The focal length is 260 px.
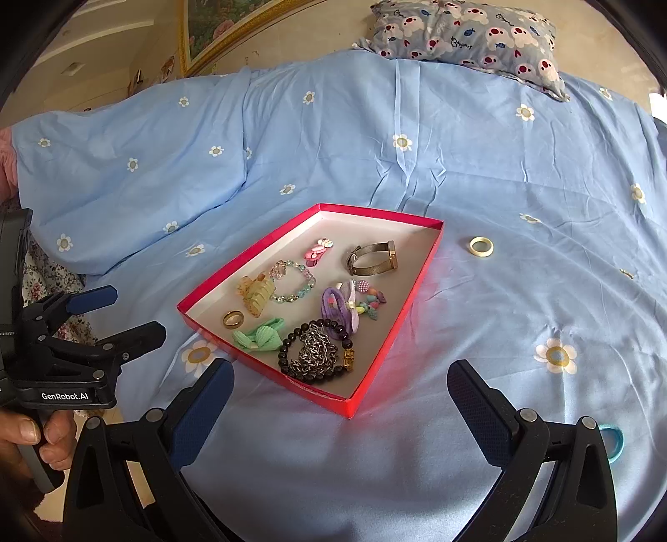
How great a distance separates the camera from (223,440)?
0.456 feet

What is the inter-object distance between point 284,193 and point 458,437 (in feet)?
2.14

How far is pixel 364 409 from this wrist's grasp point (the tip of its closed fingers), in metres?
0.06

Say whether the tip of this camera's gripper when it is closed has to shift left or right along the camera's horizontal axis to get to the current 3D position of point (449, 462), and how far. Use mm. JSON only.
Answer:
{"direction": "right", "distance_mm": 60}

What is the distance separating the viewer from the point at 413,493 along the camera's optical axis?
0.10 meters

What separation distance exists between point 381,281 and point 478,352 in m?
0.13

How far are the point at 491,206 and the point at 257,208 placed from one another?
525mm

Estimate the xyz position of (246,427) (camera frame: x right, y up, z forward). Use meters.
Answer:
(-0.062, -0.096, 0.148)

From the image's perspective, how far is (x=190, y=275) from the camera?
0.38m

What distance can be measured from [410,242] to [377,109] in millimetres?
406

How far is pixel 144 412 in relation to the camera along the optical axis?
6.87 inches

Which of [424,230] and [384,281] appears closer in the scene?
[384,281]

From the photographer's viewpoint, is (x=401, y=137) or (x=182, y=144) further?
(x=182, y=144)

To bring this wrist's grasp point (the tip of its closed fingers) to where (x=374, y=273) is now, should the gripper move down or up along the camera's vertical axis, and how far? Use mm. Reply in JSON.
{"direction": "up", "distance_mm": 50}

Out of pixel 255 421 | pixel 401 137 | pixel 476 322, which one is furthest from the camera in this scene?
pixel 401 137

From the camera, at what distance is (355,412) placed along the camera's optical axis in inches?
6.09

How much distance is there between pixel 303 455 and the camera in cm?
13.0

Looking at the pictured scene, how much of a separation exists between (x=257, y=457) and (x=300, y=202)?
1.768 ft

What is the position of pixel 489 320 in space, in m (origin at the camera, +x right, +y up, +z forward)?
(0.136, -0.031, 0.203)

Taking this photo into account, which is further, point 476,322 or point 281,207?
point 281,207

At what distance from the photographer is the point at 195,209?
643 mm

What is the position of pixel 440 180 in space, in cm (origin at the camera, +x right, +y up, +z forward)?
(21.6, 22.5, 48.6)

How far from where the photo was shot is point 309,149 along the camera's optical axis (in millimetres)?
637

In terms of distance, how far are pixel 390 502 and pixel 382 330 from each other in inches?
5.55

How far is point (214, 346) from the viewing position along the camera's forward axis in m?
0.22

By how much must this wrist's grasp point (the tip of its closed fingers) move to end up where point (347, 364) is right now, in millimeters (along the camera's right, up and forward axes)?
(5, -22, 58)

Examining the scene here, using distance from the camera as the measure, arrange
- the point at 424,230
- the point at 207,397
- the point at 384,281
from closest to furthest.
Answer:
the point at 207,397
the point at 384,281
the point at 424,230
